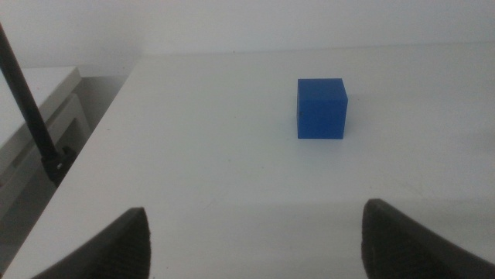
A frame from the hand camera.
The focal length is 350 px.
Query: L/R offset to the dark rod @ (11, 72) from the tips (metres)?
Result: 0.258 m to the left, more or less.
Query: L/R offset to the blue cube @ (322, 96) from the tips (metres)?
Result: 0.072 m to the right, more or less.
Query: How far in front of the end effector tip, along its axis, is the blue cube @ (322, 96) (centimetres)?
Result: I'd say 24.5 cm.
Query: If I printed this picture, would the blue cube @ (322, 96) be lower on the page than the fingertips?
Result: No.
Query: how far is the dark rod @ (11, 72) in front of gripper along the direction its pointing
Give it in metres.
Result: 0.279 m ahead.
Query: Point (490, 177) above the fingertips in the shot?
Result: Yes.
